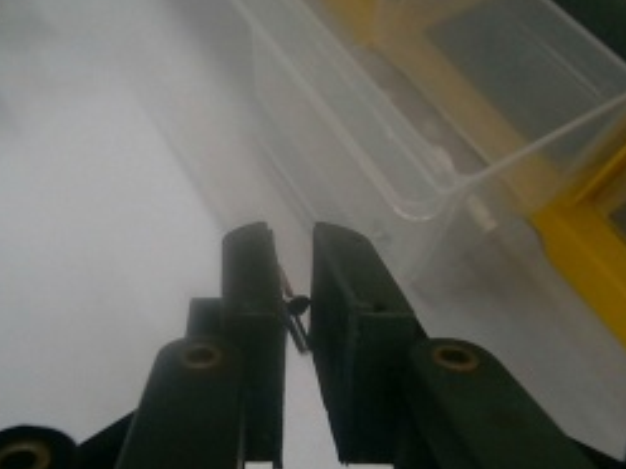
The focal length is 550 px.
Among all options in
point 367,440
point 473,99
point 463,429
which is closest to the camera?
point 463,429

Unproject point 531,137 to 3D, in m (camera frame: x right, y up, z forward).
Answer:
(0.085, 0.038, 0.230)

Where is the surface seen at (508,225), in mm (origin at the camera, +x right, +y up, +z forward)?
(86, 4, 259)

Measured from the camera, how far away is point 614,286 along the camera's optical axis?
0.731ft

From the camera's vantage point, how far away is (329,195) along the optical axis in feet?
0.851

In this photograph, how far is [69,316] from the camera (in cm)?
22.1

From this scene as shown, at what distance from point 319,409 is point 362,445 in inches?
5.38

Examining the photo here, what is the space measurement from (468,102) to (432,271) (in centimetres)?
7.6

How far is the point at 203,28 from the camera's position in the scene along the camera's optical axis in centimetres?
30.1

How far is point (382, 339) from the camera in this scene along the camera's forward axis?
78mm

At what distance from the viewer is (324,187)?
261 mm

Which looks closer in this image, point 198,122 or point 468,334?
point 468,334

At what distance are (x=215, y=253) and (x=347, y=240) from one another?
14.8 centimetres

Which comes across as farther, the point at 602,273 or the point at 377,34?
the point at 377,34

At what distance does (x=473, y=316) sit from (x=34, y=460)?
0.205 meters

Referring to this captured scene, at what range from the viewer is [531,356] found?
232mm

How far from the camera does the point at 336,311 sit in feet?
0.284

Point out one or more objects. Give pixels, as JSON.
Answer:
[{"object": "small dark screw", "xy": [294, 316]}]
